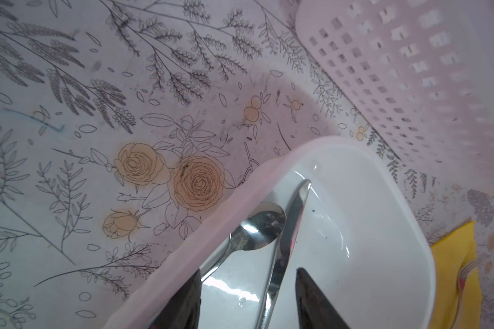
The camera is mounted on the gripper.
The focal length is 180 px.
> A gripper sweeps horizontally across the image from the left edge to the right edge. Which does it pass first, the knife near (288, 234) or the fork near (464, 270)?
the knife
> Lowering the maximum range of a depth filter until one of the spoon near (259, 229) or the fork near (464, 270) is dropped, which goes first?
the fork
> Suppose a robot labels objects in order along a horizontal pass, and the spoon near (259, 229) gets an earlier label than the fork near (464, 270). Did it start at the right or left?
left
